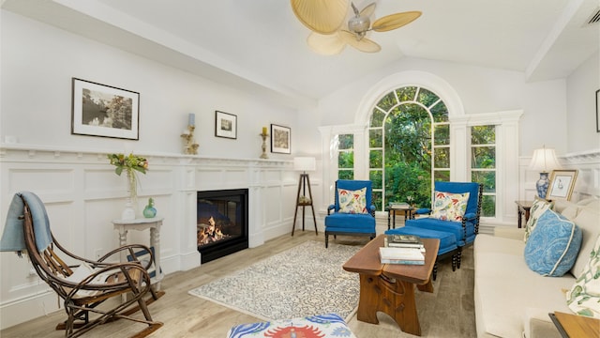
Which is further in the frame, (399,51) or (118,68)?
(399,51)

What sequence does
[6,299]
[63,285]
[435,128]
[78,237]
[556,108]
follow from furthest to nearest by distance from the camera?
[435,128], [556,108], [78,237], [6,299], [63,285]

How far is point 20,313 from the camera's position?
2227mm

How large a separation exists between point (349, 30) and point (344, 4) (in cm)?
71

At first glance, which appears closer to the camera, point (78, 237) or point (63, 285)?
point (63, 285)

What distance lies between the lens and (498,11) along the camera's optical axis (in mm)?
2844

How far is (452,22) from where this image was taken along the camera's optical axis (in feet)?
10.8

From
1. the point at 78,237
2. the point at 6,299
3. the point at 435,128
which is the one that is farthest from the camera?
the point at 435,128

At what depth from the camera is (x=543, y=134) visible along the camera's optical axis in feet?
13.2

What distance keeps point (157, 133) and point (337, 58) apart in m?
2.82

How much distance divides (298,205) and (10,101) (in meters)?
3.96

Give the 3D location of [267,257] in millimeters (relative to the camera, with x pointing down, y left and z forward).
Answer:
(1179, 430, 3855)

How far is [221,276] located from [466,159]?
394 centimetres

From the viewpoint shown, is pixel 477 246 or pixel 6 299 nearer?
pixel 6 299

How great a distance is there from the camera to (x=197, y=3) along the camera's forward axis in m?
2.70

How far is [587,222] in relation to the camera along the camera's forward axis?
1875mm

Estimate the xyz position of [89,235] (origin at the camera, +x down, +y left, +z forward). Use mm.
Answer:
(606, 1931, 2658)

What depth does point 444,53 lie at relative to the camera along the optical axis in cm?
434

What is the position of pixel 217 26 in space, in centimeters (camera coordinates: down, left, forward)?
(-148, 86, 302)

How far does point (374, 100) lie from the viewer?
5.20 metres

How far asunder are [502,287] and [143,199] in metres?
3.22

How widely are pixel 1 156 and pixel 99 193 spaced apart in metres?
0.74

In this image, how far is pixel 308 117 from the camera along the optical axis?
5770 millimetres
